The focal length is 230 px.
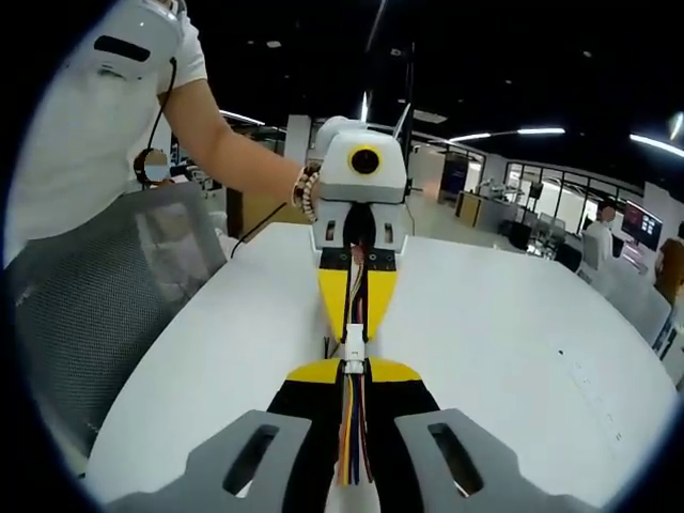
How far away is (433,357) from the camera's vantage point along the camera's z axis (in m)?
0.24

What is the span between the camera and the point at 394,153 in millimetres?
177

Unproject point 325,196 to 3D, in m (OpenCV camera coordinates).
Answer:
(-0.024, -0.062, 0.209)

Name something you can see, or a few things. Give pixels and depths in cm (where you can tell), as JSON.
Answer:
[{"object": "grey mesh chair", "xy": [107, 310]}, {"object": "white connector", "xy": [354, 347], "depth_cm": 12.9}]

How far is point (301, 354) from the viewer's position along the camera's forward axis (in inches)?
8.99

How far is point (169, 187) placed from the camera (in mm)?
278

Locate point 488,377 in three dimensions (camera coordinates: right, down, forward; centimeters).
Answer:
(16.5, 13.9, 20.6)

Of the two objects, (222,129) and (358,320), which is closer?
(358,320)

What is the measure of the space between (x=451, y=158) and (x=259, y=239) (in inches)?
237.88

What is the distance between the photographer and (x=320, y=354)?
232mm

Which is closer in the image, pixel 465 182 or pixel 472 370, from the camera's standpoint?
pixel 472 370

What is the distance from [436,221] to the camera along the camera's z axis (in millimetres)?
4451

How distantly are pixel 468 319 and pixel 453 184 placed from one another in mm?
5999

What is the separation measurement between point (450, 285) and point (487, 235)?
4.65m

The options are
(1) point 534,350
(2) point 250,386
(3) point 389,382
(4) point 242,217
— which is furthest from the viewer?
(4) point 242,217

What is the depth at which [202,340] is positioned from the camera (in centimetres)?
21.3

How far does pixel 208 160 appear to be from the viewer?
0.950 feet

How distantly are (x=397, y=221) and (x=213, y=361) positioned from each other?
0.769ft
